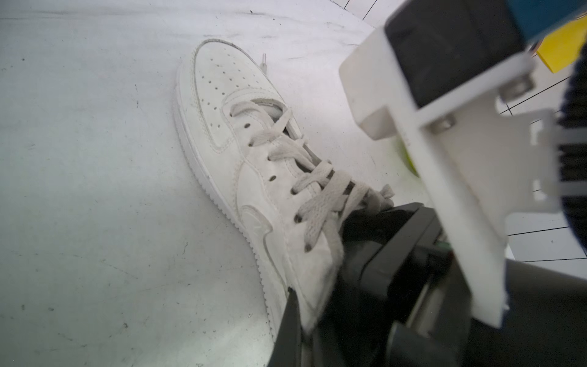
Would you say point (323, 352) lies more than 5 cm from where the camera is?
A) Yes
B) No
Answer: A
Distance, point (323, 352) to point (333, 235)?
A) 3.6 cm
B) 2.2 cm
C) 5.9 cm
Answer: A
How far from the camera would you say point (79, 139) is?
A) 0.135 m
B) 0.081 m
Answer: A
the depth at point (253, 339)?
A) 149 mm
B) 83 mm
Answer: A
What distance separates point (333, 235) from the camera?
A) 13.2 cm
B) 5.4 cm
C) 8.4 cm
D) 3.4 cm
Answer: C
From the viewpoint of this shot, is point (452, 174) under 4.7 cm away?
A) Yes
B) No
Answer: B
